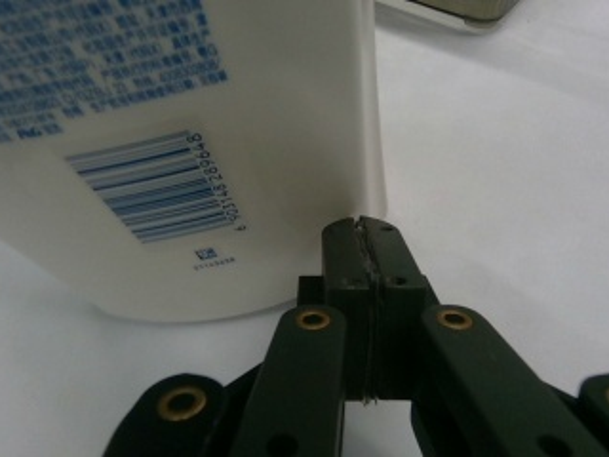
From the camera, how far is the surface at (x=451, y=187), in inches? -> That's 5.7 inches.
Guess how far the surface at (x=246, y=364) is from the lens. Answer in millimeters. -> Roughly 124 millimeters from the viewpoint.
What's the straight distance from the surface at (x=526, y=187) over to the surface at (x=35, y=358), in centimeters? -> I get 17.3 centimeters.
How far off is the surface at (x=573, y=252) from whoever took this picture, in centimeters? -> Estimated at 12.8 centimeters.
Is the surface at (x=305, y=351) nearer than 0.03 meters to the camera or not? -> nope
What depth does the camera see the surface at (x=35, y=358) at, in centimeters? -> Roughly 13.4 centimeters.
